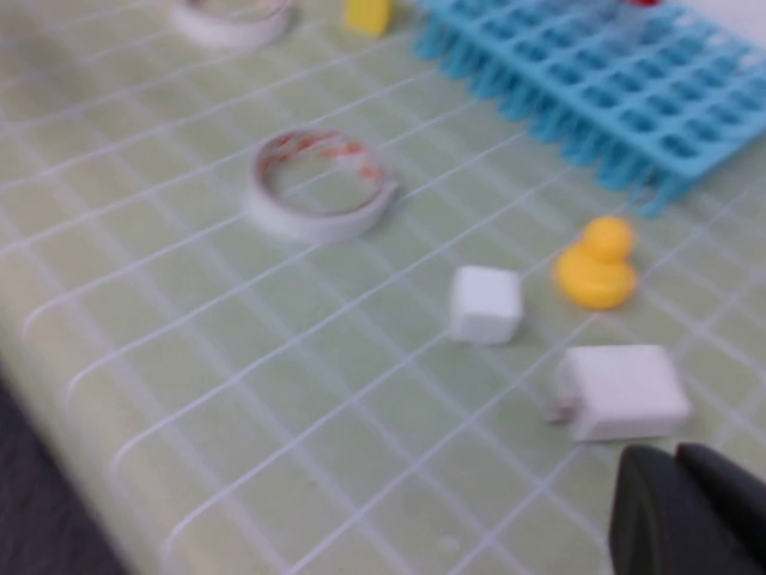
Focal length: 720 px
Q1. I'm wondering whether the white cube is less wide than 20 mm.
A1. no

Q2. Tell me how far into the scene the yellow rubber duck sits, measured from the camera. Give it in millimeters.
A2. 446

